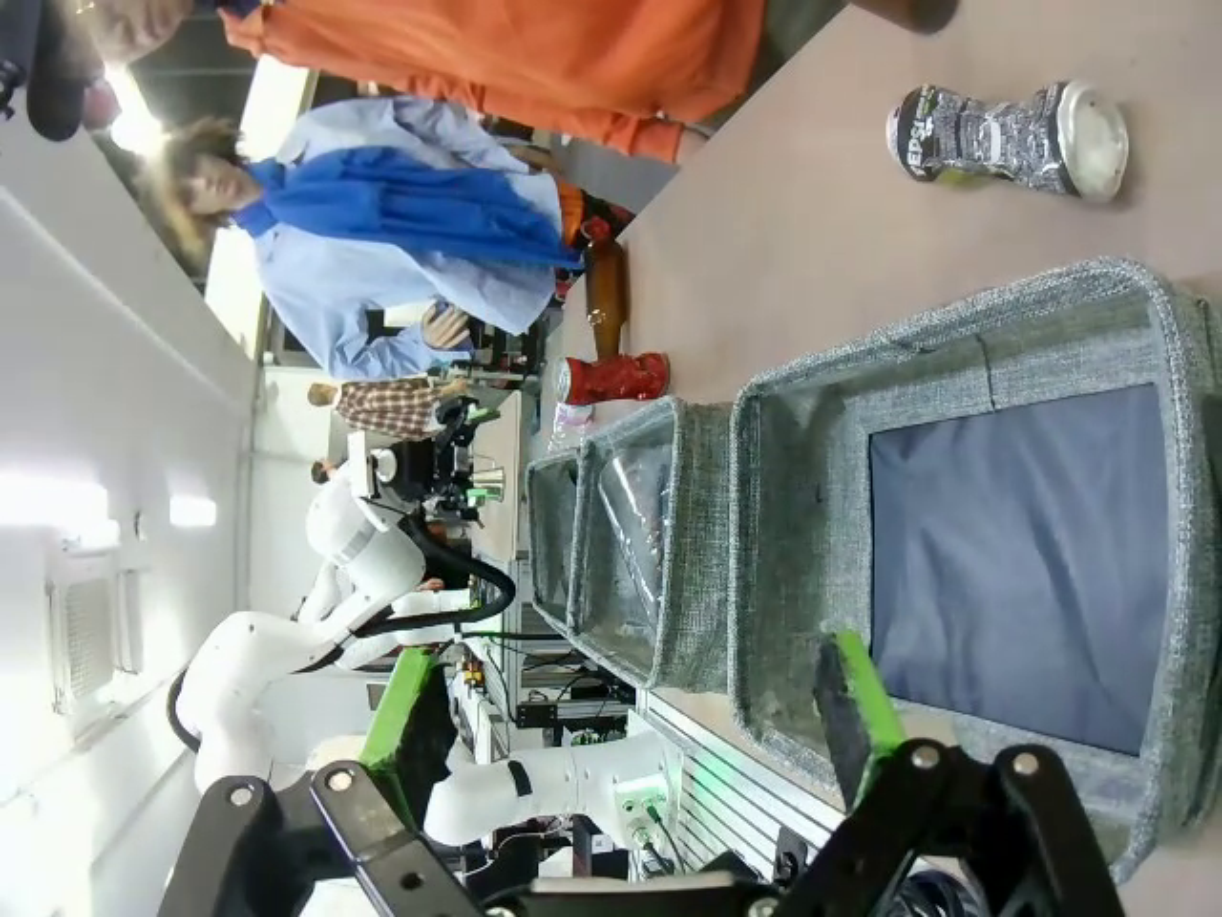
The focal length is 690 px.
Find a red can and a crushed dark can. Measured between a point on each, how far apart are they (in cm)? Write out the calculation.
Red can: pixel (621, 377), depth: about 75.5 cm
Crushed dark can: pixel (1058, 142), depth: about 22.3 cm
Offset across the image: about 17.9 cm
Depth offset = 75.5 - 22.3 = 53.2 cm
Distance = sqrt(offset across the image^2 + depth offset^2) = sqrt(17.9^2 + 53.2^2) = 56.1 cm
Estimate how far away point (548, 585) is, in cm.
102.7
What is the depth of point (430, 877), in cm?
7.7
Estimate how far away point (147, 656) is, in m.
2.938
